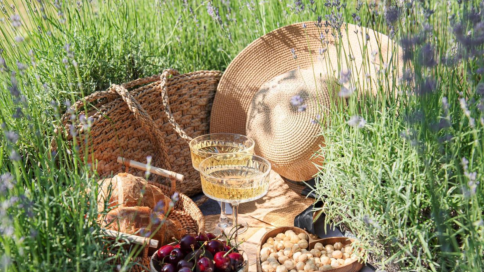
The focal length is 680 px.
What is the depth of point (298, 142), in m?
1.16
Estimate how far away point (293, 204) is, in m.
1.22
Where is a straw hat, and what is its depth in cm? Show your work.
Pixel: (299, 92)
Edges: (242, 204), (369, 28)
Size in the image = sqrt((369 - 242)^2 + (204 - 28)^2) = 217 px
Physical size ≈ 37.9 cm
Distance = focal length * physical size / size in the image = 680 * 37.9 / 217 = 118.8 cm
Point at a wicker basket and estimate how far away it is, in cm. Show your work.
Pixel: (147, 122)
Edges: (67, 136), (209, 110)
Size in the image = sqrt((209 - 67)^2 + (136 - 110)^2) = 144 px
Physical size ≈ 25.7 cm
Distance = focal length * physical size / size in the image = 680 * 25.7 / 144 = 121.4 cm
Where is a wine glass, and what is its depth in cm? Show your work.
Pixel: (215, 149)
Edges: (217, 133), (228, 231)
Size in the image = sqrt((228 - 217)^2 + (231 - 133)^2) = 99 px
Physical size ≈ 17.6 cm
Distance = focal length * physical size / size in the image = 680 * 17.6 / 99 = 120.9 cm
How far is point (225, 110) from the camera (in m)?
1.30
